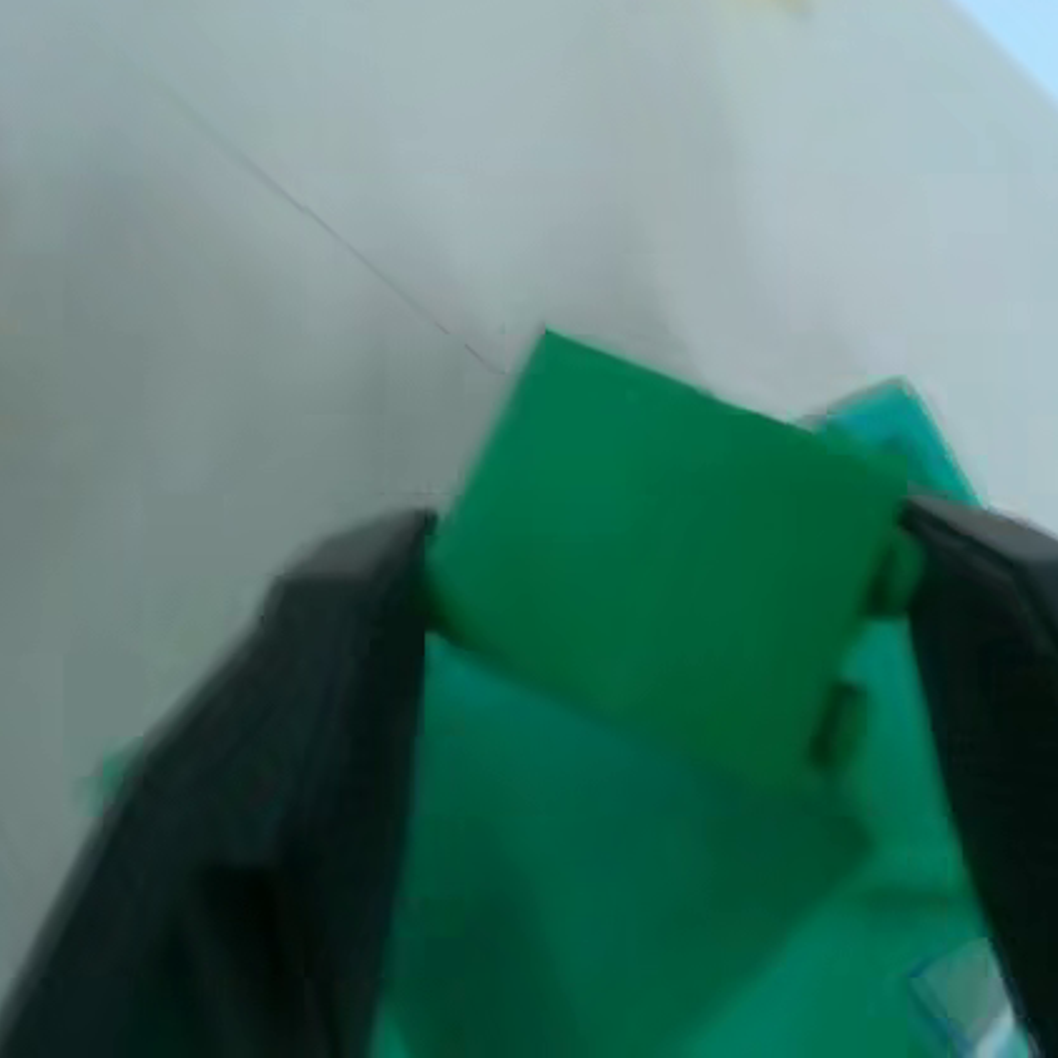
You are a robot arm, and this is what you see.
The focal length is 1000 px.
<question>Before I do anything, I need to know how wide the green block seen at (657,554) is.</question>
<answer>3.8 centimetres</answer>
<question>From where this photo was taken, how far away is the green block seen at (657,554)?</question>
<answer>9.1 centimetres</answer>
